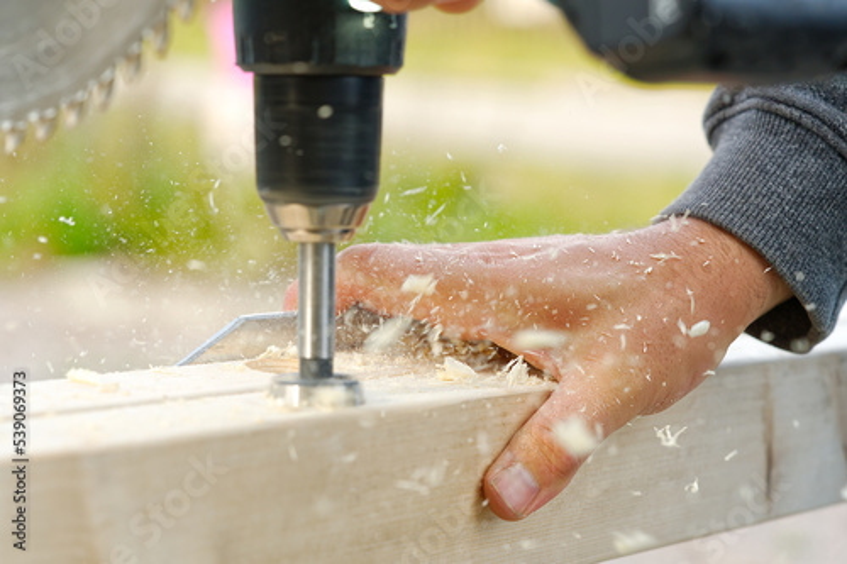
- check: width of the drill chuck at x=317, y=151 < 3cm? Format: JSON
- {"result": false}
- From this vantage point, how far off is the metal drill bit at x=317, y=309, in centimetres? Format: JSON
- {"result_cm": 62.4}
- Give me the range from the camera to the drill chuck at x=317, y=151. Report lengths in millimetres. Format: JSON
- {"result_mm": 592}
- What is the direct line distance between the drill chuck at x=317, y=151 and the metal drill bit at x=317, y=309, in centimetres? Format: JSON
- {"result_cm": 6.6}
